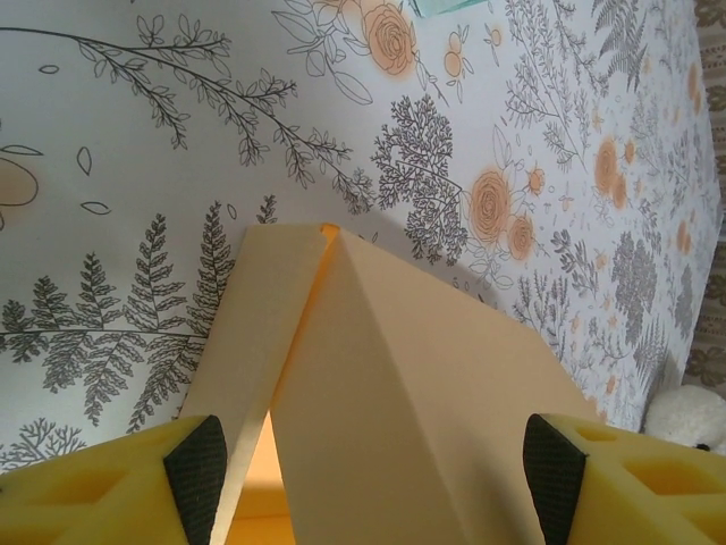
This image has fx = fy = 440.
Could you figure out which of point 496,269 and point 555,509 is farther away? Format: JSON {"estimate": "point 496,269"}
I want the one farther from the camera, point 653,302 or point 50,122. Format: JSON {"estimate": "point 653,302"}
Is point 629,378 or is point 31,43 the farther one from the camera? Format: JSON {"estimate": "point 629,378"}
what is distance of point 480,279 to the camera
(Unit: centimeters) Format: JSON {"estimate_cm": 24.9}
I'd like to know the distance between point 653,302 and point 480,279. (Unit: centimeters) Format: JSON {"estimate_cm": 36.6}
